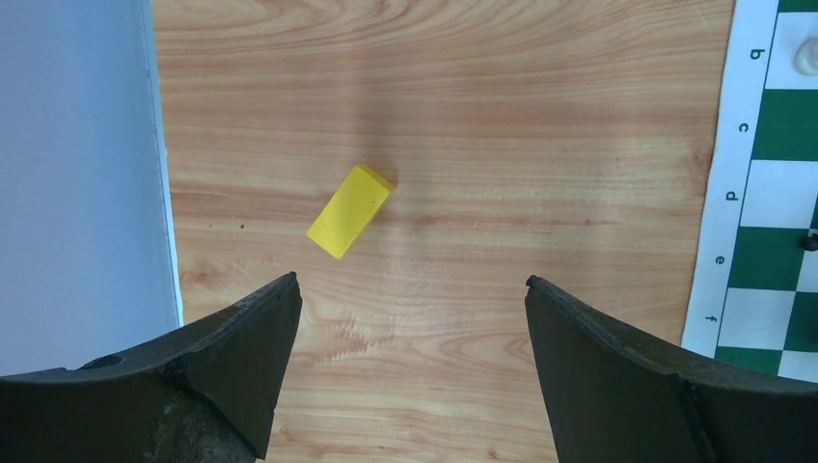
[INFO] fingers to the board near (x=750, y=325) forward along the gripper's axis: 1.3 inches
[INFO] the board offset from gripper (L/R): 7.8 inches right
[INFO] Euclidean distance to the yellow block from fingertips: 3.6 inches
